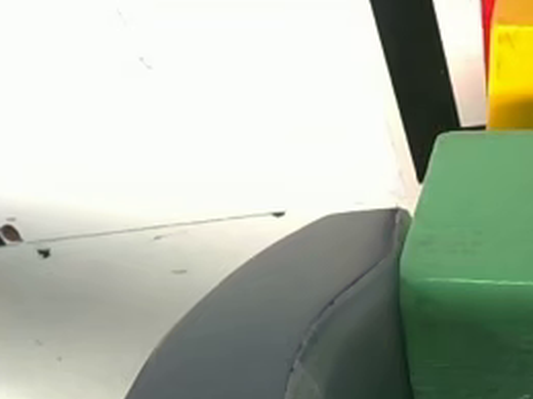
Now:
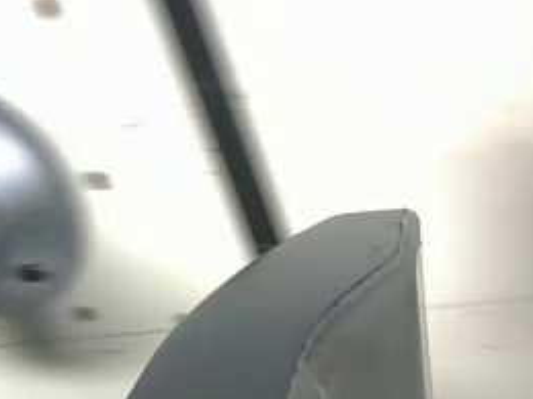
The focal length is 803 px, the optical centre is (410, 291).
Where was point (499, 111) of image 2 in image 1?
[122, 20]
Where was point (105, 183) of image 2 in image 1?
out of view
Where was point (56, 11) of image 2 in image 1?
out of view
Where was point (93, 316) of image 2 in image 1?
out of view
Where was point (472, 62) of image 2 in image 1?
out of view
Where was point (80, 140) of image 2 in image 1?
out of view
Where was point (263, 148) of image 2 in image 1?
out of view
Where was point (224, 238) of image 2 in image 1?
out of view
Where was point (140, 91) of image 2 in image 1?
out of view
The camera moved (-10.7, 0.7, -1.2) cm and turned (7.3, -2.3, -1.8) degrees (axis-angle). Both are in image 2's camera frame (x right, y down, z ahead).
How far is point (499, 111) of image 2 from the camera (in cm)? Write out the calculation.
In image 1: (122, 20)
Lens distortion: small
Corrected for the turn = (122, 20) rotated by (-7.3, 2.3, 1.8) degrees = (174, 125)
Shift in x = 174 − 499 = -325 px
Pixels from centre = 174 − 410 = -236 px
Depth = (focal length × move right − pixels from centre × move ahead) ÷ shift = (803 × (-10.7) − (-236) × (-1.2)) ÷ (-325) = (-8592.1 − 283.2) ÷ (-325) = -8875.3 ÷ (-325) = 27.3 cm
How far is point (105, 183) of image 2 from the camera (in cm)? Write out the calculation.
In image 1: out of view, so can't triangulate
Depth by eye ≈ 31.7 cm
